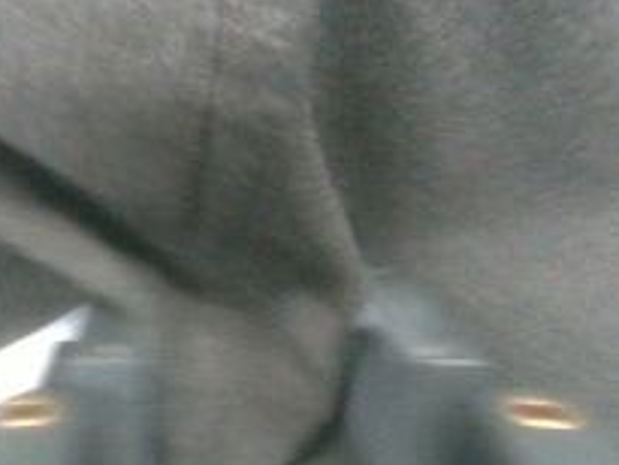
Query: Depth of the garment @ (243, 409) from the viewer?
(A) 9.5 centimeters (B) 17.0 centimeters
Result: (A) 9.5 centimeters
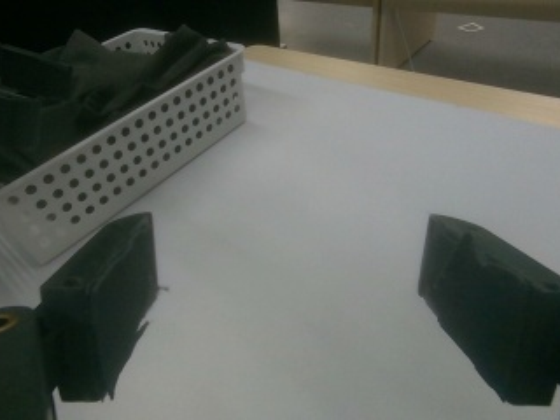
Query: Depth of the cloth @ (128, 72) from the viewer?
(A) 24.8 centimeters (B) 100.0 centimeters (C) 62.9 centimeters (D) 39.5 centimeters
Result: (D) 39.5 centimeters
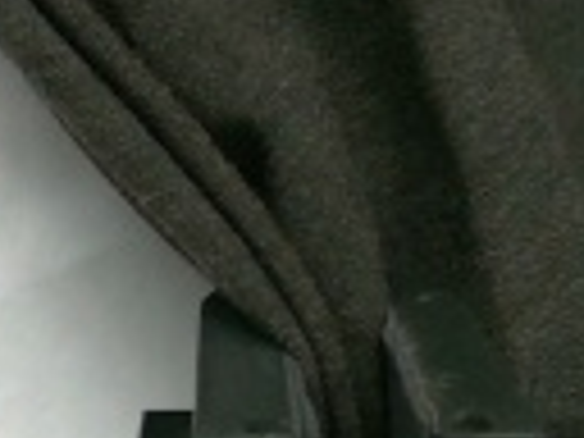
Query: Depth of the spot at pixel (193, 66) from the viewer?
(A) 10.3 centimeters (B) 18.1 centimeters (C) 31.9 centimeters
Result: (A) 10.3 centimeters
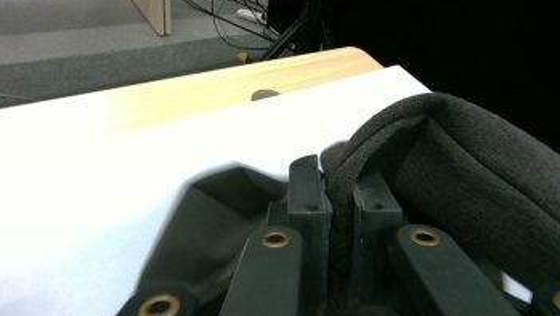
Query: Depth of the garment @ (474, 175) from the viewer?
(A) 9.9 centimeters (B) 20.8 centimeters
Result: (A) 9.9 centimeters
